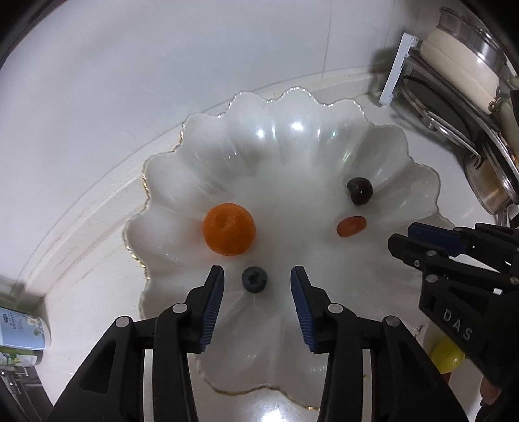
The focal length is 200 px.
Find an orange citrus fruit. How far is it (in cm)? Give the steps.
Pixel: (229, 227)
Edge pixels: (205, 217), (252, 241)
Span in the image = sqrt((252 - 205)^2 + (241 - 217)^2) = 53 px
Real span ≈ 4.5 cm
Distance from the camera = focal length * real span / span in the image = 200 * 4.5 / 53 = 17.0 cm
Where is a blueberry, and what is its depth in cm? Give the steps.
Pixel: (255, 277)
Edge pixels: (254, 266), (254, 293)
Span in the image = 293 - 266 = 27 px
Real span ≈ 2.3 cm
Distance from the camera = focal length * real span / span in the image = 200 * 2.3 / 27 = 17.0 cm
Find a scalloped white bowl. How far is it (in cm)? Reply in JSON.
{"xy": [283, 157], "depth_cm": 21.9}
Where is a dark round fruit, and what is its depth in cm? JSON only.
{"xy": [359, 188], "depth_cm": 18.2}
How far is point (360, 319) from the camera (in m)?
0.07
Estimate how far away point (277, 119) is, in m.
0.20
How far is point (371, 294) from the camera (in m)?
0.16
